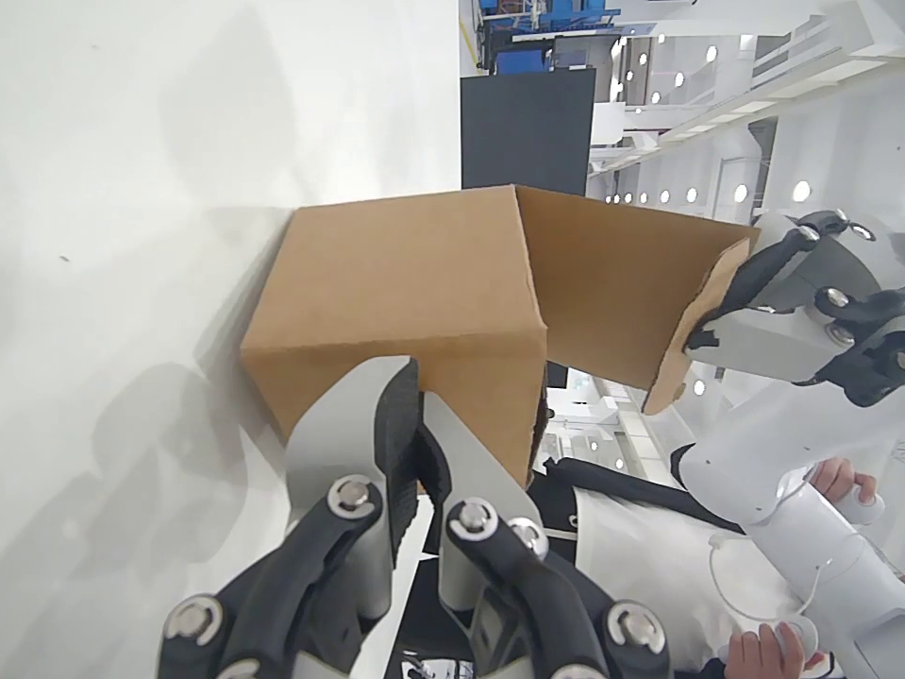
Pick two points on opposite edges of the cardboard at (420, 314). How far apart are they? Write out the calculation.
Physical size ≈ 15.4 cm
Edge pixels: (265, 286), (686, 363)
Apparent size = √((686 - 265)² + (363 - 286)²) = 428 px
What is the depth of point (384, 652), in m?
0.327
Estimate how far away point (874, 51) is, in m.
4.173
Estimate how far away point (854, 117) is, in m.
4.588
